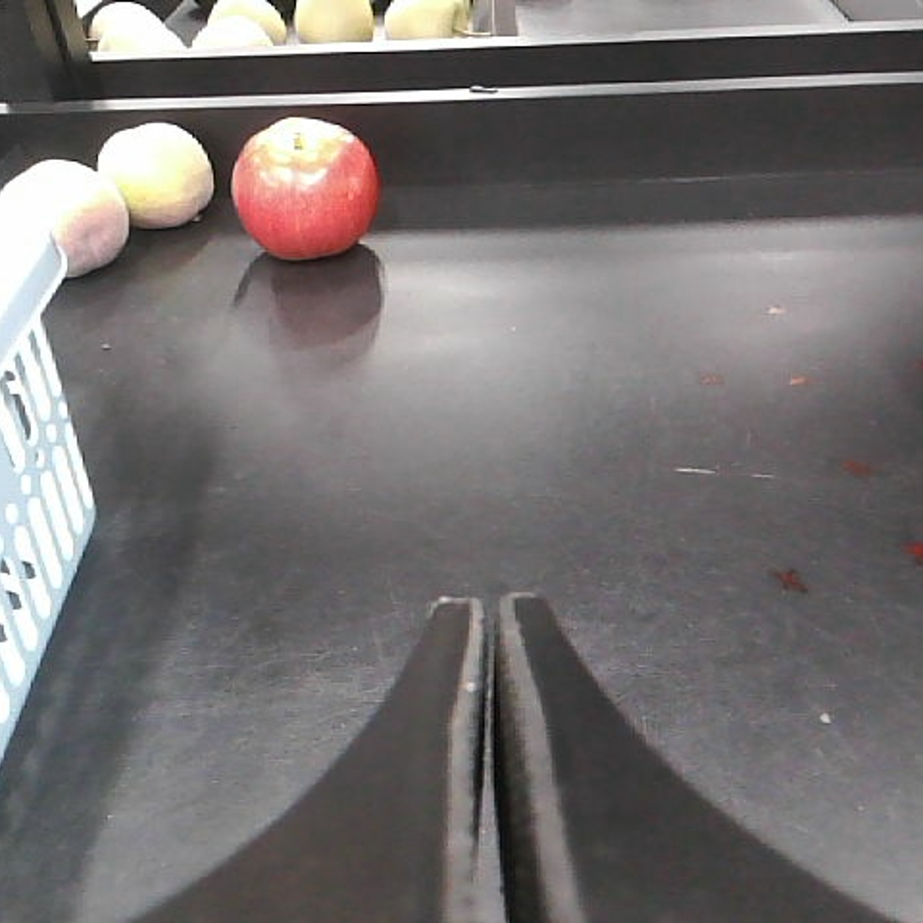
Operator: Hey, how wide's the glossy red apple near (306,187), in millimeters? No need to be exact.
Robot: 102 millimetres
Operator: Find the depth of the glossy red apple near (306,187). (Unit: millimeters) No need to be exact.
Robot: 646 millimetres
